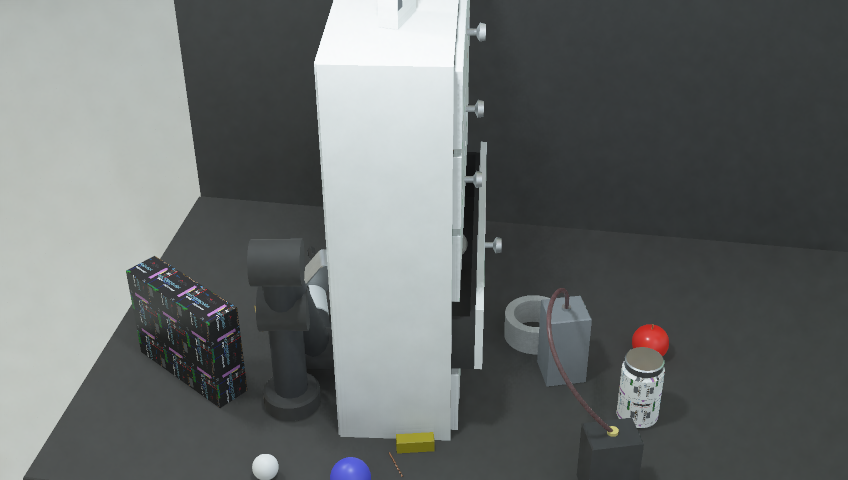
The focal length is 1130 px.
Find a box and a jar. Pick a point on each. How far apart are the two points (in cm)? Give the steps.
Box: pixel (188, 330), depth ≈ 181.3 cm
Jar: pixel (641, 386), depth ≈ 175.6 cm
Difference in the image plane ≈ 71.9 cm
Depth difference = 181.3 − 175.6 = 5.7 cm
Straight-line distance = √(difference in the image plane² + depth difference²) = √(71.9² + 5.7²) = 72.1 cm
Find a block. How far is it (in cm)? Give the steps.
Location: (415, 442)
Edge pixels: (396, 443), (434, 441)
Size in pixels = √((434 − 396)² + (443 − 441)²) = 38 px
Real size ≈ 5.9 cm
Depth = focal length × real size / size in pixels = 1130 × 5.9 / 38 = 175.4 cm
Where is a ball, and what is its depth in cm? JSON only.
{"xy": [265, 467], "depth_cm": 170.0}
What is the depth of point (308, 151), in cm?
233.5
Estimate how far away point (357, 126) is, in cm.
148.4
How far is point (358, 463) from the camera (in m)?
1.67
